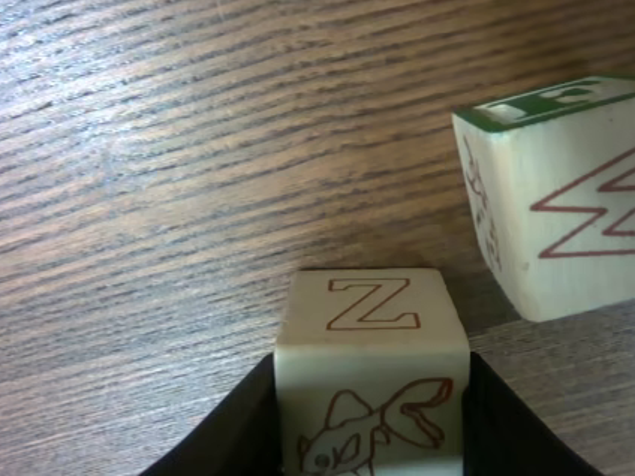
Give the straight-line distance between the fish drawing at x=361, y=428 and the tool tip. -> 17 millimetres
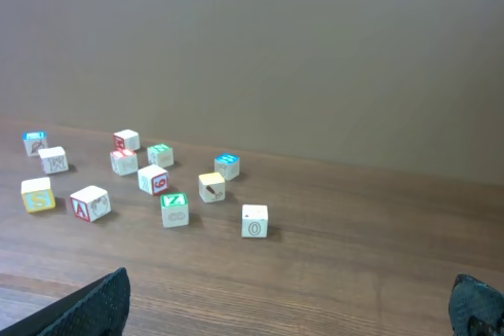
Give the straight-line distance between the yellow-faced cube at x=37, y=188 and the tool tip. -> 439 millimetres
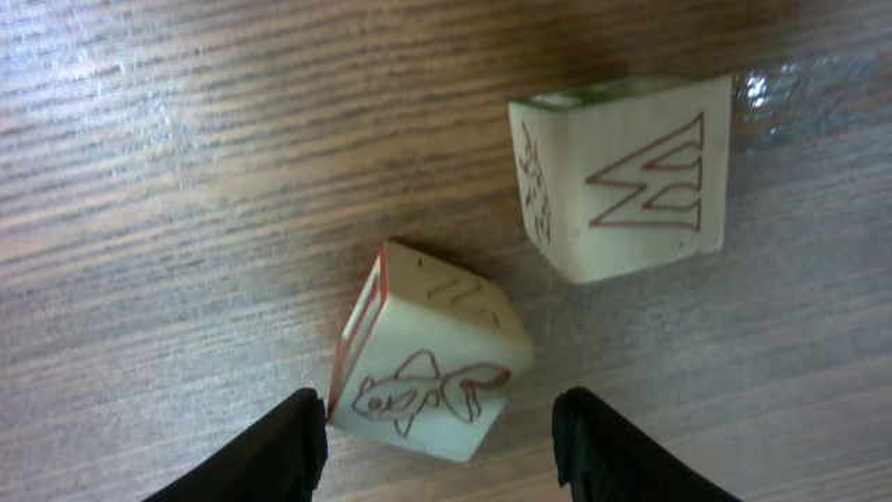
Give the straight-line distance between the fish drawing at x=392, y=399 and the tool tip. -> 16 millimetres
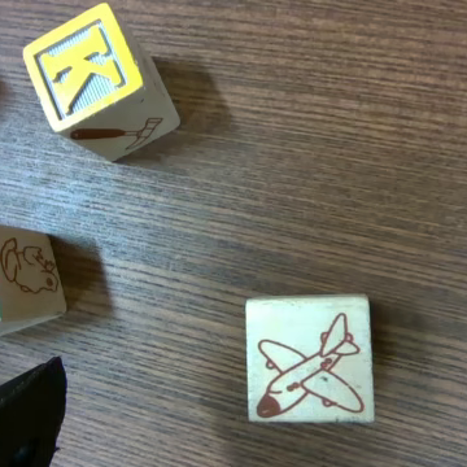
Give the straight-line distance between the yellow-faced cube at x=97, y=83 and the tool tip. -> 92 millimetres
